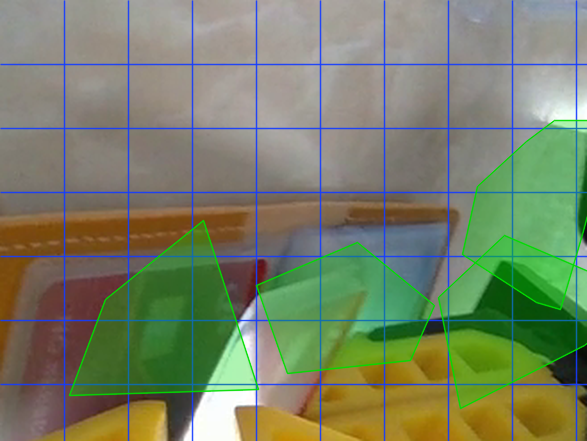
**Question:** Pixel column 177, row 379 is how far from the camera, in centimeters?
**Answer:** 12.1 cm.

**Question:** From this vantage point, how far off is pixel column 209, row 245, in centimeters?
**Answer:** 11.8 cm.

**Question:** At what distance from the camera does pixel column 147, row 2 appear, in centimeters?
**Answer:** 9.8 cm.

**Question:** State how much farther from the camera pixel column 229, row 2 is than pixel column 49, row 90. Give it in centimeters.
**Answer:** 2.3 cm.

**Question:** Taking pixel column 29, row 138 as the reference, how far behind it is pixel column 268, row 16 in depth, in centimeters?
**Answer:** 3.3 cm.

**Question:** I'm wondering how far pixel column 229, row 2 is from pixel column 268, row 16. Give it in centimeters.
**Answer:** 1.1 cm.

